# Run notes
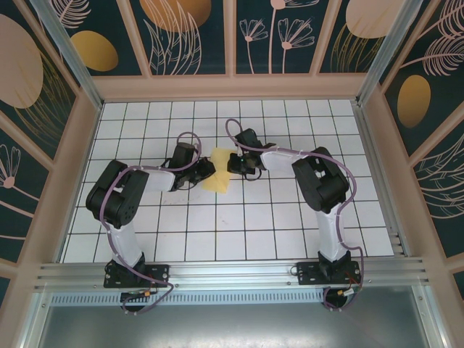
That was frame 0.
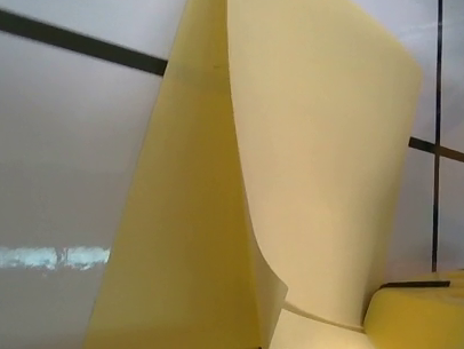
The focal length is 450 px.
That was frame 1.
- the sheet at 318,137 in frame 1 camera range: 131 millimetres
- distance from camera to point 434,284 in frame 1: 137 millimetres
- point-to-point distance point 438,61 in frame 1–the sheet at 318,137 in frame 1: 83 millimetres
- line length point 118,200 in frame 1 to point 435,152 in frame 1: 134 millimetres
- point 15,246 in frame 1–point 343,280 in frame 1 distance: 93 millimetres
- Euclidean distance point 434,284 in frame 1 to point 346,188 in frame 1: 42 millimetres
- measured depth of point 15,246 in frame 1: 79 millimetres
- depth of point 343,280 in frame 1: 135 millimetres
